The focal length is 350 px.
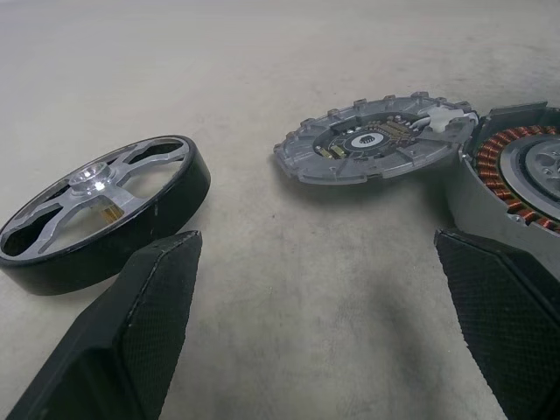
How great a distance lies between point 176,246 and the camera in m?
0.086

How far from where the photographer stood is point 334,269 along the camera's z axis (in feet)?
0.435

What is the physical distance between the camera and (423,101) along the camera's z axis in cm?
17.5

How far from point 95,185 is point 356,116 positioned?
129 mm

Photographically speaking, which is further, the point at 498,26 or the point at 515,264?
the point at 498,26

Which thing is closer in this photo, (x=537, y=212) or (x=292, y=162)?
(x=537, y=212)

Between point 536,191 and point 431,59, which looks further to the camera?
point 431,59

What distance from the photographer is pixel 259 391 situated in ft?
0.342

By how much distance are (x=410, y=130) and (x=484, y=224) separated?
0.059 m

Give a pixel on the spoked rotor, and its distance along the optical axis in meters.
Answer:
(101, 211), 0.136 meters

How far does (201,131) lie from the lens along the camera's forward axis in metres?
0.211

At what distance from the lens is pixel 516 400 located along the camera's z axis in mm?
66

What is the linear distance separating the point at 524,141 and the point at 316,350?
120mm

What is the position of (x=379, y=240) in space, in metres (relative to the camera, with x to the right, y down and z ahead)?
(0.040, 0.012, 0.141)

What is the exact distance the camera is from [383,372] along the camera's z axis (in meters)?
0.105

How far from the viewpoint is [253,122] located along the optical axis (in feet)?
0.703

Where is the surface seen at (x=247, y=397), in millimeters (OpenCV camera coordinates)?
(-10, 56, 103)

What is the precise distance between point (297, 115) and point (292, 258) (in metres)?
0.111
